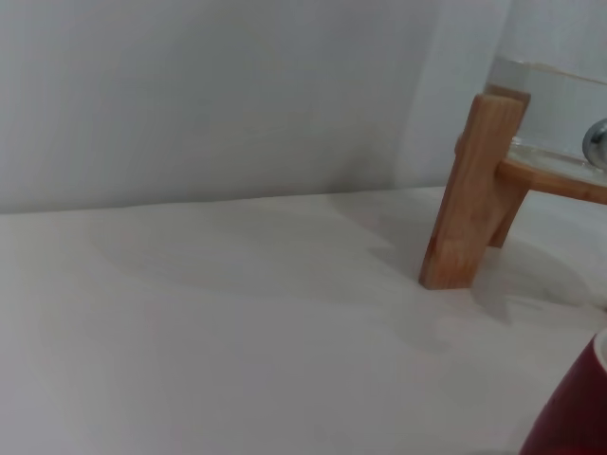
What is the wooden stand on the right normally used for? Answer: It is used to hold something up off the surface it stands on.
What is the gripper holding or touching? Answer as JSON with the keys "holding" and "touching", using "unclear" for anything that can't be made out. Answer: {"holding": "unclear", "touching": "unclear"}
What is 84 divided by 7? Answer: It is 12.
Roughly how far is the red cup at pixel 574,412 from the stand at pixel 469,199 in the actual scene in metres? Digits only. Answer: 0.218
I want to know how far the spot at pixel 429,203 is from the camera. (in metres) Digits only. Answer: 0.630
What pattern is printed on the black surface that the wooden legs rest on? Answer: The surface is not black; it is plain white, with no printed pattern.
